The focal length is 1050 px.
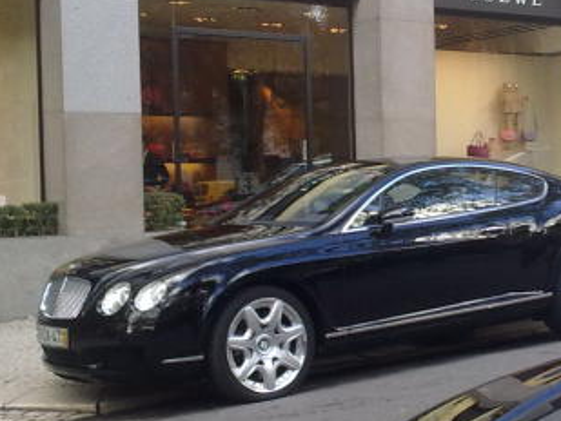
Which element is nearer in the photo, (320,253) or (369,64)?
(320,253)

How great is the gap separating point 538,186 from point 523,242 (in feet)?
2.23

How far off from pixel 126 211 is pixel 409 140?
14.2 ft

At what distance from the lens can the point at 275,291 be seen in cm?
742

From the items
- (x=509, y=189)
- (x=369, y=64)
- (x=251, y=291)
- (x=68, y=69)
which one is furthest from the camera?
(x=369, y=64)

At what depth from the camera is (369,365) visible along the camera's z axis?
335 inches

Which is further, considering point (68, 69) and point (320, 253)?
point (68, 69)

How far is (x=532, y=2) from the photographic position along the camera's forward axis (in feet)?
53.3

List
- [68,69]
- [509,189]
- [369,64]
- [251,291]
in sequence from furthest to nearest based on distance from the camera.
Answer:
[369,64], [68,69], [509,189], [251,291]

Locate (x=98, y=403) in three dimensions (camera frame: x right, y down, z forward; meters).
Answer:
(-1.27, 1.36, 7.55)

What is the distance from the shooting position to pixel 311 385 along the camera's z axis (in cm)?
787

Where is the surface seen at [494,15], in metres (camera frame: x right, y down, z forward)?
(3.30, -3.01, 16.01)

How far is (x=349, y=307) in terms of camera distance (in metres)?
7.71

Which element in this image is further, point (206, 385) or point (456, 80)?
point (456, 80)

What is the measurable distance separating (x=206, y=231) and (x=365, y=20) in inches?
279

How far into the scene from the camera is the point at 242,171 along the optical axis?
1401cm

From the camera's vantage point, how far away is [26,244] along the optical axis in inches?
451

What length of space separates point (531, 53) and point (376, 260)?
10202 millimetres

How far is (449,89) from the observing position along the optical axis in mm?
15914

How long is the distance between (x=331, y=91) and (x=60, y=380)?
731 centimetres

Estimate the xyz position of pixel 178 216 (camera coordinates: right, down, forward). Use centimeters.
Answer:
(-123, 8, 1299)

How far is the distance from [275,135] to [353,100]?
1340 millimetres

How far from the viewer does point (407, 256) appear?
7.95 metres
